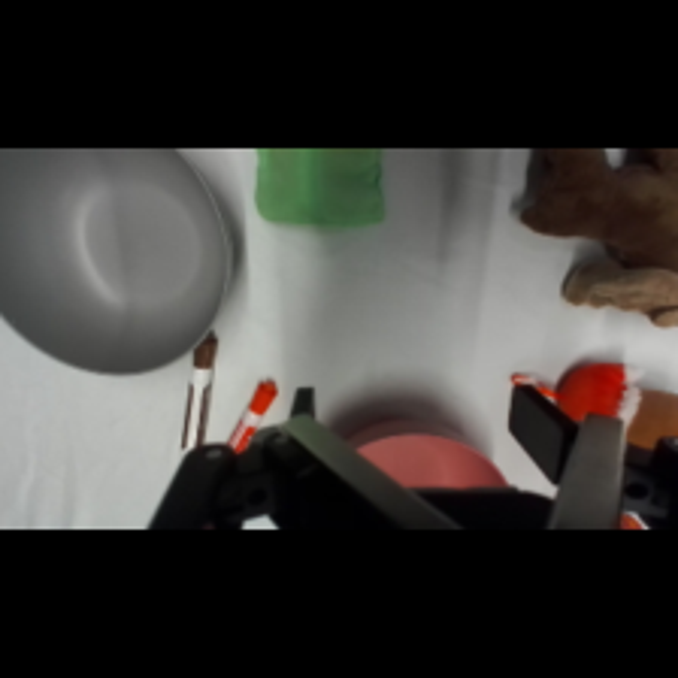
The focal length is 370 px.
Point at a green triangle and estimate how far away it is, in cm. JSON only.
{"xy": [319, 186], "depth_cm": 24.5}
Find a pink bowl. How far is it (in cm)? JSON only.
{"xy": [416, 452], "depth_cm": 35.0}
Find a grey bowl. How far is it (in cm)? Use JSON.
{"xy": [107, 258], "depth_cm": 30.1}
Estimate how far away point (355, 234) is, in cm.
29.6
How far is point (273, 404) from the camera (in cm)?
34.1
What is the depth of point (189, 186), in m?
0.277
